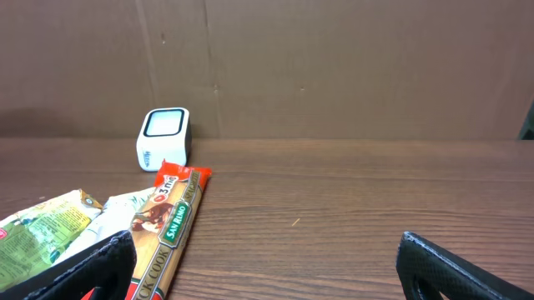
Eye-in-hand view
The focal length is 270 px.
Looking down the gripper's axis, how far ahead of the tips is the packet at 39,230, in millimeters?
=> 145
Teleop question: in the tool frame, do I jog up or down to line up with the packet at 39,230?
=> down
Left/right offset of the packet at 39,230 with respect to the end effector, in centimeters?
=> left 24
